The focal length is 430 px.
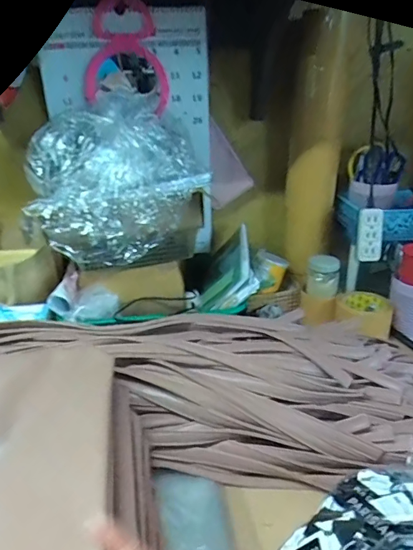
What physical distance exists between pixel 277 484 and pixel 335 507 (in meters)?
0.095

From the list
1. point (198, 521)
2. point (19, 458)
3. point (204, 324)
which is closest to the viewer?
point (19, 458)

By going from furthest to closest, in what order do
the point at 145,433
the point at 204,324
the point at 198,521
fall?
the point at 204,324 > the point at 145,433 > the point at 198,521

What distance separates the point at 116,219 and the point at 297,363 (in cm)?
33.5

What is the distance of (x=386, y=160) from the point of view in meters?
0.859

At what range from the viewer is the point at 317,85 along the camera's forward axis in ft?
2.611

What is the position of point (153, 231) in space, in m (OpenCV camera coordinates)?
(-0.077, -0.064, 0.632)

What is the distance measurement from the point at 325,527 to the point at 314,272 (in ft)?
1.700

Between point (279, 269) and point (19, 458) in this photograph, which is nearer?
point (19, 458)

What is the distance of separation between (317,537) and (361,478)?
97mm

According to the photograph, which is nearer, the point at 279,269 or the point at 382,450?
the point at 382,450

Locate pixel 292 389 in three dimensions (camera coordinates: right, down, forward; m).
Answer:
(0.116, 0.155, 0.587)

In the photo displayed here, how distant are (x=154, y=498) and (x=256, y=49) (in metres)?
0.727

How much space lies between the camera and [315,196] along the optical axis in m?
0.922

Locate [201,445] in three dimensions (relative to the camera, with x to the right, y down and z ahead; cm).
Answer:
(-0.6, 21.6, 54.7)

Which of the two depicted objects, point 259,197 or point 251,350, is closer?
point 251,350

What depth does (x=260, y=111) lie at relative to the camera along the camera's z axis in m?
0.890

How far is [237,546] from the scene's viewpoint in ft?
1.553

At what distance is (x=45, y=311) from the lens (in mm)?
758

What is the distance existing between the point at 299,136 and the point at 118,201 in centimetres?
42.0

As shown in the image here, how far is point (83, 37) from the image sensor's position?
0.782 meters

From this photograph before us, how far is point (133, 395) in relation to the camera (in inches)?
22.20

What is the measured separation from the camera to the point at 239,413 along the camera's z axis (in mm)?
553
